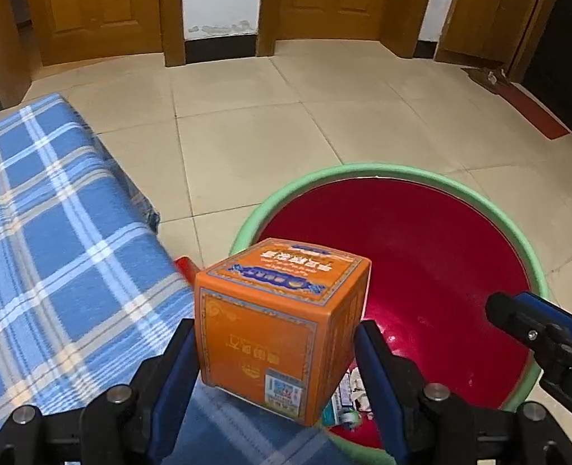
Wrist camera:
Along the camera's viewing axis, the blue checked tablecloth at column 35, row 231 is 18.6 centimetres out.
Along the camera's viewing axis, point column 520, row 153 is 134.2 centimetres out.
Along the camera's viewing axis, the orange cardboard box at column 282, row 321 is 9.3 centimetres out.
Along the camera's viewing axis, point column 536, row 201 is 114.3 centimetres out.
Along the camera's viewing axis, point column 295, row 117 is 125.3 centimetres out.
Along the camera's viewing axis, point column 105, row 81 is 135.8 centimetres out.
